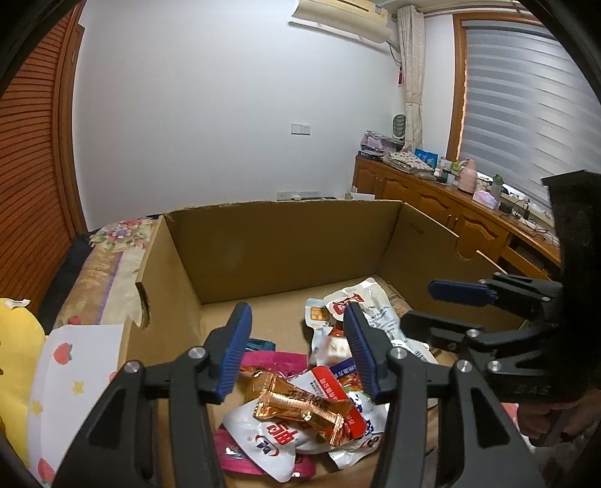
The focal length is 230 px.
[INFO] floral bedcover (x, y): column 113, row 270
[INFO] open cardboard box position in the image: column 286, row 248
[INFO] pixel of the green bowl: can't see any green bowl
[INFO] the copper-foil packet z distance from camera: 122 mm
